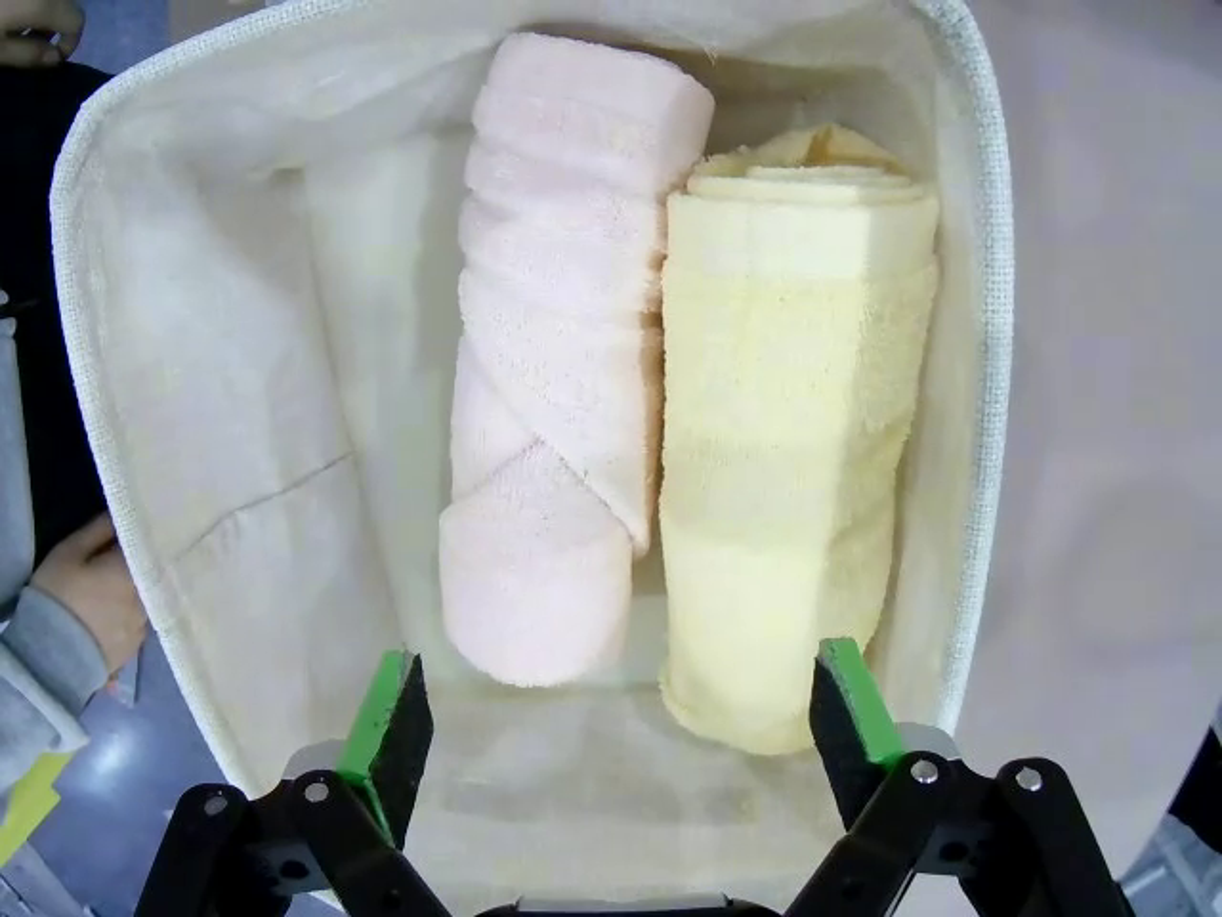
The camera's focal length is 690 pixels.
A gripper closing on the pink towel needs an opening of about 6 cm.
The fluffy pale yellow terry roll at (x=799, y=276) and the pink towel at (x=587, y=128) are 7 cm apart.
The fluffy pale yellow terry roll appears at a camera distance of 17 cm.
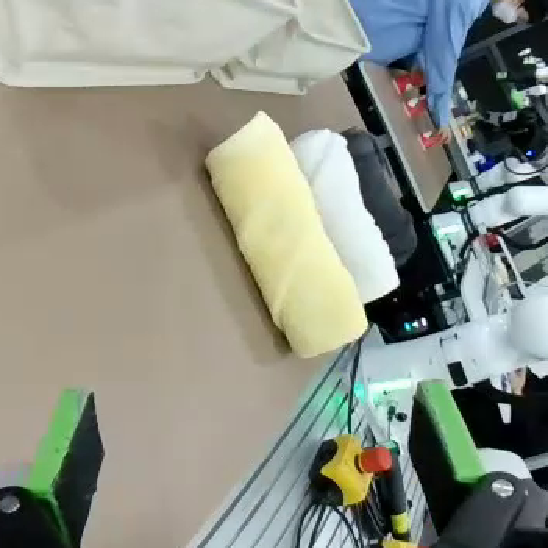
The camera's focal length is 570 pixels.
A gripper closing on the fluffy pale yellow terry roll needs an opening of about 8 cm.
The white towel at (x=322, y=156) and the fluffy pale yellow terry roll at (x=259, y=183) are 17 cm apart.
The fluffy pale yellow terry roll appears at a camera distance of 49 cm.
